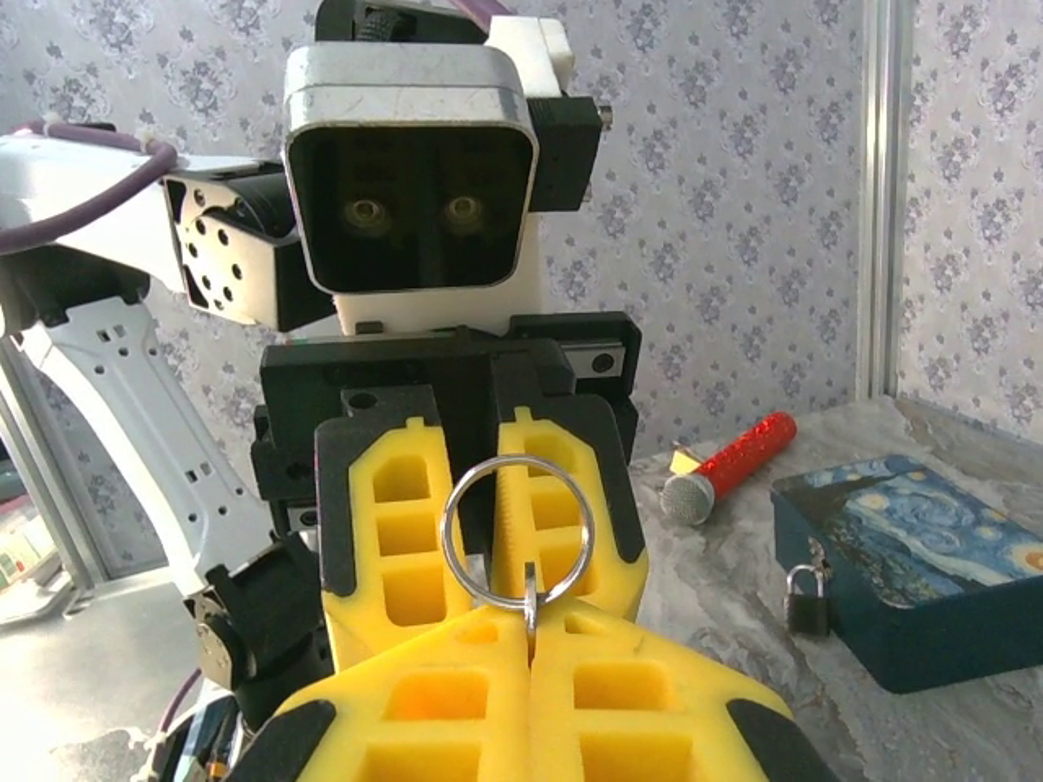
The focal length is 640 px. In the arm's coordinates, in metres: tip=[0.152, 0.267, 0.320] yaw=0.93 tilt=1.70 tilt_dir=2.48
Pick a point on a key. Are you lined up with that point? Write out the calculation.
Key: pixel (530, 606)
Spot straight below the gripper: below the image
Offset right in the image ≈ 0.002 m
Offset up in the image ≈ -0.007 m, ignoring height (the point only appears above the landing spot because of the viewpoint)
Image right, in the arm's axes = (cos(yaw), sin(yaw)) = (cos(0.93), sin(0.93)) = (0.598, 0.802)
Image up, in the arm's axes = (-sin(yaw), cos(yaw)) = (-0.802, 0.598)
Move = offset right * image right + offset up * image up = 0.002 * (0.598, 0.802) + (-0.007) * (-0.802, 0.598) = (0.007, -0.003) m
New position = tip + move = (0.152, 0.267) + (0.007, -0.003) = (0.159, 0.264) m
Distance to move = sqrt(0.007^2 + (-0.003)^2) = 0.008 m
Lined up (within 0.02 m)? 0.008 < 0.02, so yes
